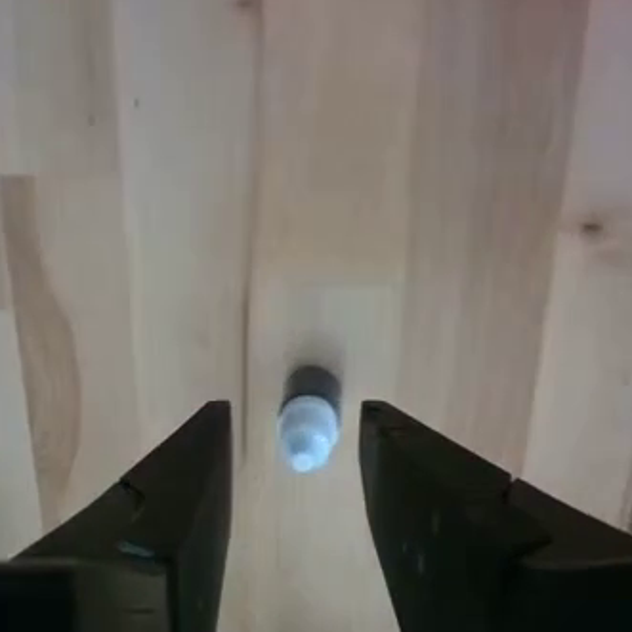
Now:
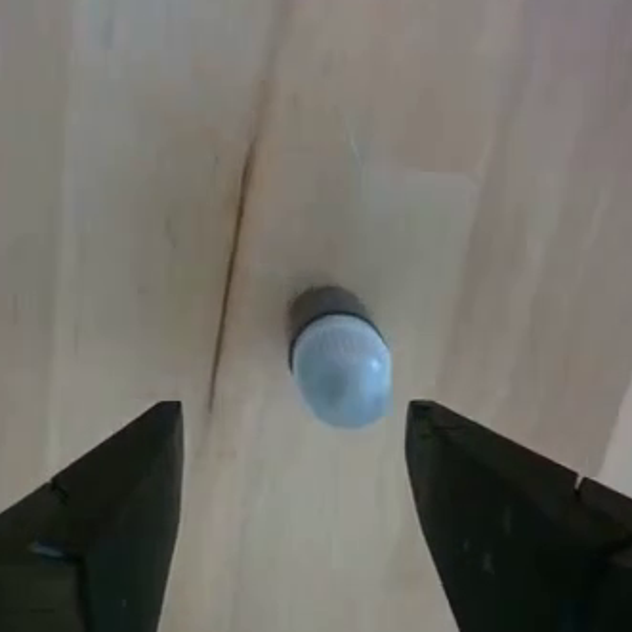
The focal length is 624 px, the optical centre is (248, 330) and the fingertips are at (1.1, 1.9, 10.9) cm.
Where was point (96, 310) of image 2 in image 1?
[163, 397]
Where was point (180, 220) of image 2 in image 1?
[207, 331]
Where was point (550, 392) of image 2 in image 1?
[474, 426]
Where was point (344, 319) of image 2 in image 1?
[308, 401]
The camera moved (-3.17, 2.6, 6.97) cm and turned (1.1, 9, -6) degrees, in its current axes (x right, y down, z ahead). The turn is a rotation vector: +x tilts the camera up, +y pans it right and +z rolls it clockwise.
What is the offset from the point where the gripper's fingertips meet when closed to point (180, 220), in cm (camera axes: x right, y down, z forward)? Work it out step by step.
Same point in image 1: (207, 331)
Lens distortion: small
With the camera's turn undone = (207, 331) rotated by (-1.1, -9, 6) degrees = (106, 334)
Disparity in y = 334 - 220 = 114 px
Pixels from centre = 334 - 330 = 4 px
Depth = (focal length * move down - pixels from centre * move ahead) / disparity = (624 * 2.6 - 4 * 6.97) / 114 = (1622.4 - 27.88) / 114 = 1594.52 / 114 = 14.0 cm
Right of the camera = (x - centre x) * depth / focal length = (180 - 248) * 14.0 / 624 = -1.5 cm
Down from the camera = (y - centre y) * depth / focal length = (220 - 330) * 14.0 / 624 = -2.5 cm
From the fingertips = (right, down, depth) - fingertips = (-1.5, -2.5, 14.0) - (1.1, 1.9, 10.9) = (-2.6, -4.4, 3.1) cm
If I closed now, would that point be between the fingertips? no
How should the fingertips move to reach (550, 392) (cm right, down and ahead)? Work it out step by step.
Same point in image 1: (474, 426)
Lens distortion: small
With the camera's turn undone = (474, 426) rotated by (-1.1, -9, 6) degrees = (358, 451)
Disparity in x = 358 - 550 = -192 px
Pixels from centre = 358 - 248 = 110 px
Depth = (focal length * move right - pixels from centre * move ahead) / disparity = (624 * (-3.17) - 110 * 6.97) / (-192) = (-1978.08 - 766.7) / (-192) = -2744.78 / (-192) = 14.3 cm
Right of the camera = (x - centre x) * depth / focal length = (550 - 248) * 14.3 / 624 = 6.9 cm
Down from the camera = (y - centre y) * depth / focal length = (392 - 330) * 14.3 / 624 = 1.4 cm
From the fingertips = (right, down, depth) - fingertips = (6.9, 1.4, 14.3) - (1.1, 1.9, 10.9) = (5.8, -0.5, 3.4) cm
If I closed now, would that point be between the fingertips? no
